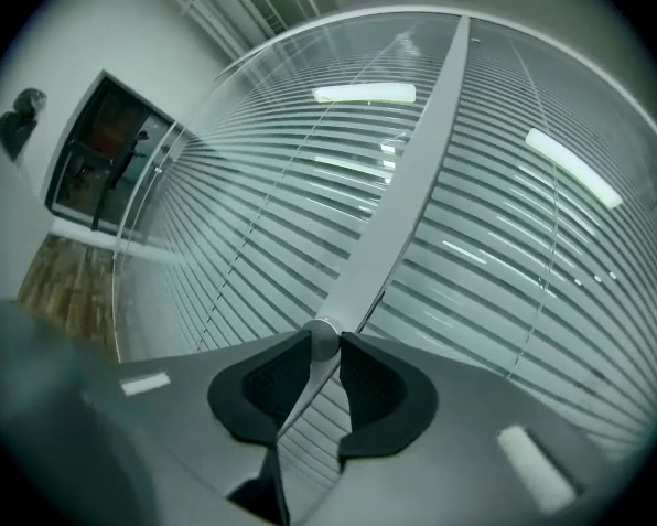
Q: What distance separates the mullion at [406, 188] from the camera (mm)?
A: Approximately 130 mm
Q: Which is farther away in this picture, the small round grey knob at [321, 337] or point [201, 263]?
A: Point [201, 263]
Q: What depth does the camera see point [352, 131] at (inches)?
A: Approximately 7.6 in
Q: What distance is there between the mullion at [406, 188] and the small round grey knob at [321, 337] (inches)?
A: Approximately 5.5 in
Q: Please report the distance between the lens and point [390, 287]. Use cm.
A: Approximately 14.3 cm
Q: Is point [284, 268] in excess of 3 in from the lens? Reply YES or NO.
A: YES
